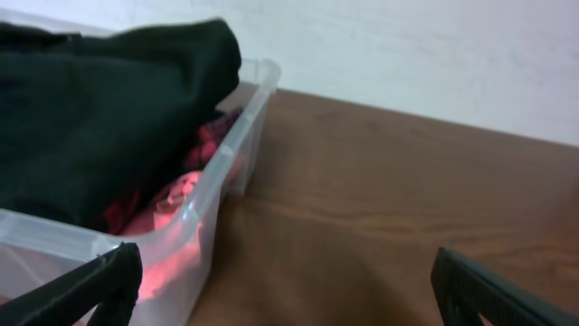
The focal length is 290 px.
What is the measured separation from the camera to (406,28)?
1.692ft

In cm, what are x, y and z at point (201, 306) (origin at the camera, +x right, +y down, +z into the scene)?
(-7.2, 12.1, 24.5)

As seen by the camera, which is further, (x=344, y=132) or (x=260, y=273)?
(x=344, y=132)

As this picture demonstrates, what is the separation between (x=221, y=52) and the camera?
0.24 m

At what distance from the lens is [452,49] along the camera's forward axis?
522 mm

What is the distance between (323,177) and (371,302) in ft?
0.57

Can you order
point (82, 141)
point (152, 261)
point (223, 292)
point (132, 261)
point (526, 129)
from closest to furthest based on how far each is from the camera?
point (132, 261) → point (152, 261) → point (82, 141) → point (223, 292) → point (526, 129)

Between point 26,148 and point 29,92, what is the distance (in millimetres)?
43

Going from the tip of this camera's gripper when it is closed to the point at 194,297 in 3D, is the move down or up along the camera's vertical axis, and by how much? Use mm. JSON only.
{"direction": "down", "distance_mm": 77}

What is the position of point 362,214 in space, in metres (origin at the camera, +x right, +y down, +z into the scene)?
(0.091, 0.063, 0.353)

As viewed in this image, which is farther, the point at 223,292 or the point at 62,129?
the point at 223,292

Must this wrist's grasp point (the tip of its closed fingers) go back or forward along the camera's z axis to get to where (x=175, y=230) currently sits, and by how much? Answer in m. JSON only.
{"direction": "forward", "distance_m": 0.054}

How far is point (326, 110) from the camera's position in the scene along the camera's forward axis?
1.857 feet

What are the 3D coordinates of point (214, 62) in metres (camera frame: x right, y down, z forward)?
(-0.057, -0.079, 0.234)

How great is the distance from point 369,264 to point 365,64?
0.40 meters

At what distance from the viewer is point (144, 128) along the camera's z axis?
0.19m

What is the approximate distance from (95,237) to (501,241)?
0.40m

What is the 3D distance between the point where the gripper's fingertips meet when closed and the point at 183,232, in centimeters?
7.7

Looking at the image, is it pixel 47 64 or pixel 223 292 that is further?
pixel 223 292

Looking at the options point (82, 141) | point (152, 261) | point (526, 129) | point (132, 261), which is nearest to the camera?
point (132, 261)

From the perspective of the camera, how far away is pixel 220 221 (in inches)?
12.62

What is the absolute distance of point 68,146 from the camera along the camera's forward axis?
16.6 centimetres

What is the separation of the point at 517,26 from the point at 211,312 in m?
0.62

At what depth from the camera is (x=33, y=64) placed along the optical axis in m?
0.19

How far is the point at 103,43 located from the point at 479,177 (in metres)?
0.51

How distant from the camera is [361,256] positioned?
11.92 inches

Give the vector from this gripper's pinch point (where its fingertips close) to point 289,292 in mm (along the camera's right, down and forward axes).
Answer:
(3, 83, 168)
